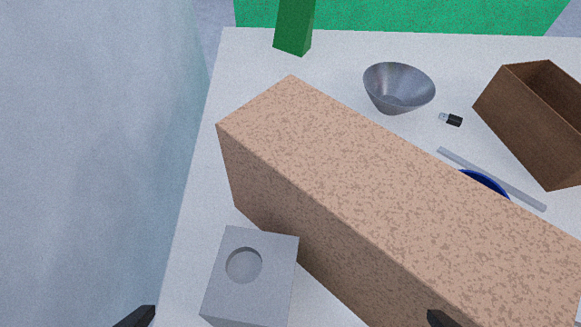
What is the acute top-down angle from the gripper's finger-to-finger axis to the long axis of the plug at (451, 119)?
27°
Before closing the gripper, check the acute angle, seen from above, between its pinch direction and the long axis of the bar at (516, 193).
41°
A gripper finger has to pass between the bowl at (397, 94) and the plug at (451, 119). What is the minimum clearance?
4 centimetres
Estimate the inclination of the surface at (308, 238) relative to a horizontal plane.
90°
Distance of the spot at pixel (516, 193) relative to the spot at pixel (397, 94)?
20 centimetres
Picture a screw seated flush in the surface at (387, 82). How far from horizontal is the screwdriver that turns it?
37°
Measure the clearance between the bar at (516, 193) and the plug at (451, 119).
5 centimetres
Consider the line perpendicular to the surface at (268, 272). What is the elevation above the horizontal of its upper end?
90°
